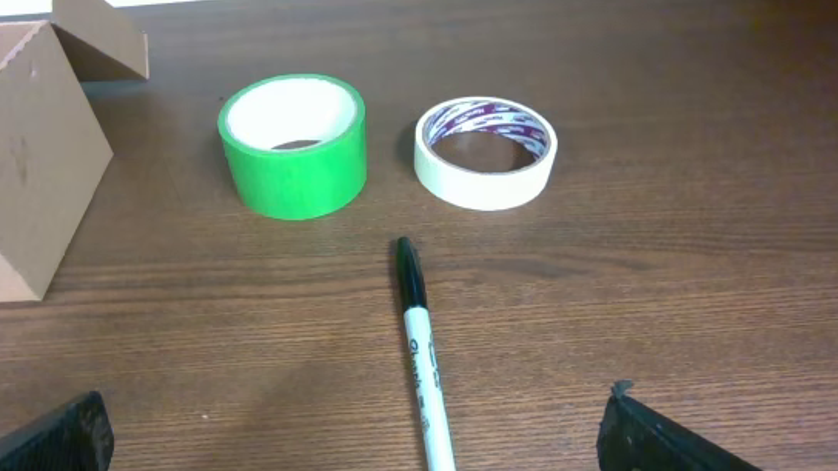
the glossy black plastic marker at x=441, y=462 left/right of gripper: Right
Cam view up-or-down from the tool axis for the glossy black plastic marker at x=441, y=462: Down
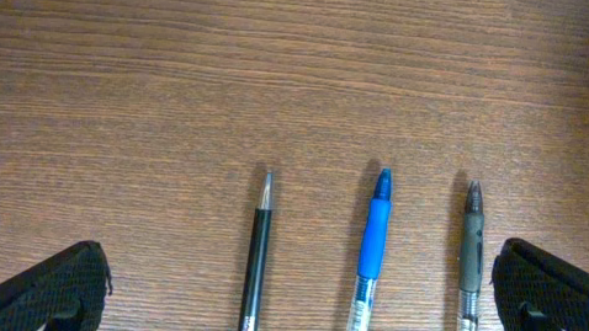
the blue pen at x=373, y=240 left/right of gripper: Right
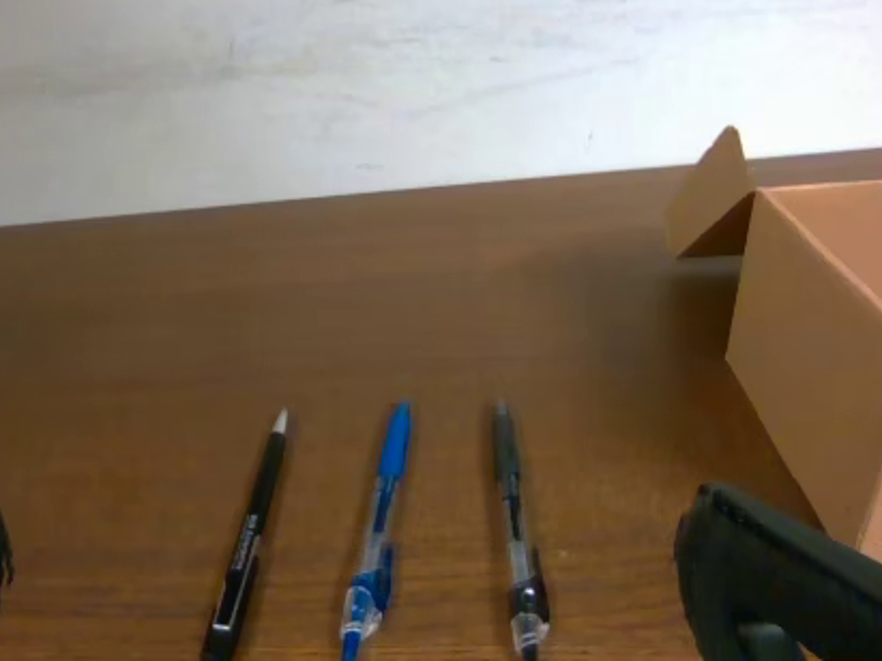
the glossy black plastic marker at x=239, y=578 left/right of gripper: Left
